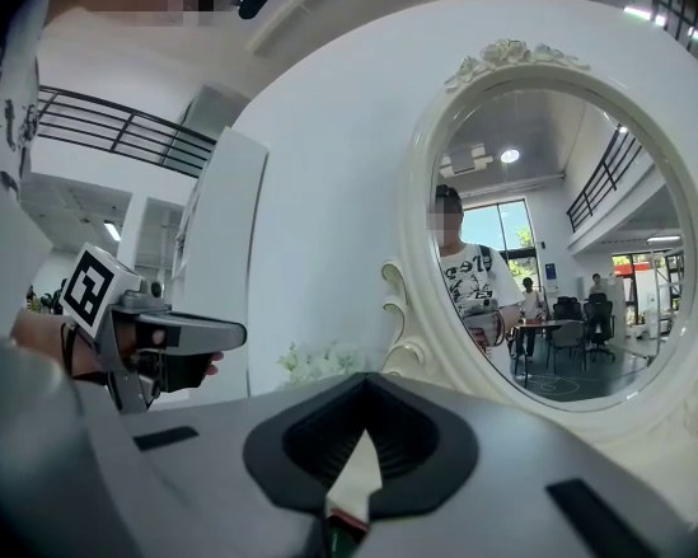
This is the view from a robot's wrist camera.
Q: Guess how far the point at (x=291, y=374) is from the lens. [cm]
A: 26.4
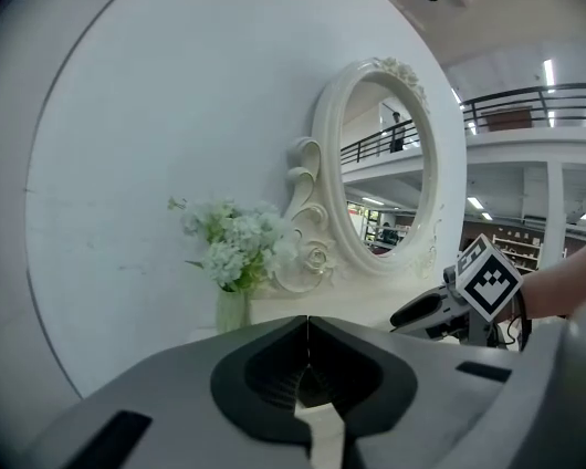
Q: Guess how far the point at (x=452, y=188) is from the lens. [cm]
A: 58.7
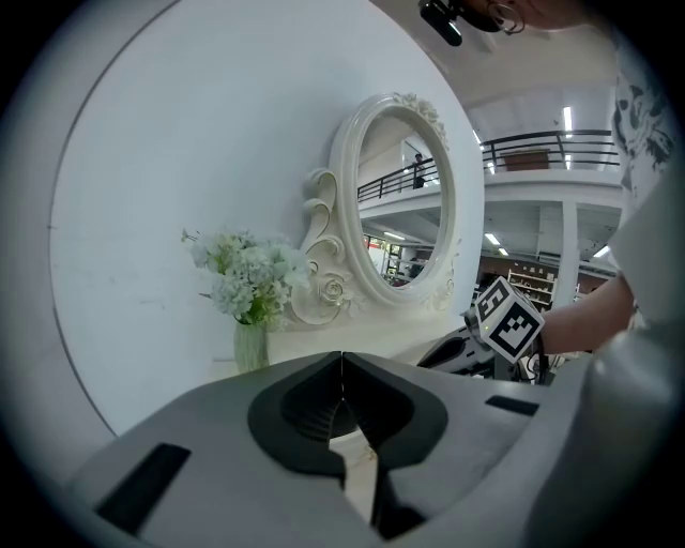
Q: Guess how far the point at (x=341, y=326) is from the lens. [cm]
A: 37.3
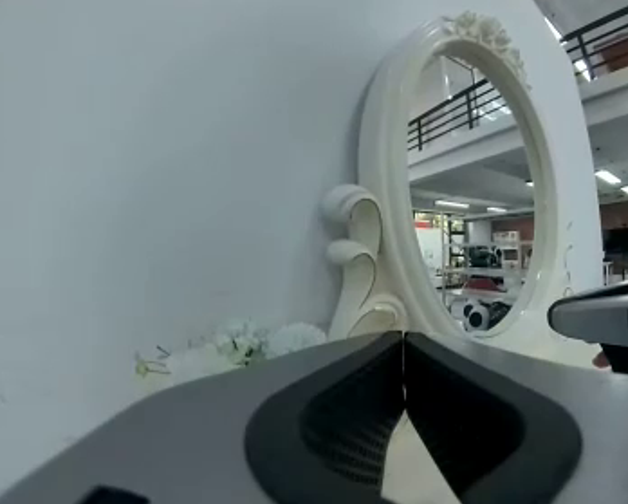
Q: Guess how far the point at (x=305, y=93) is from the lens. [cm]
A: 33.3
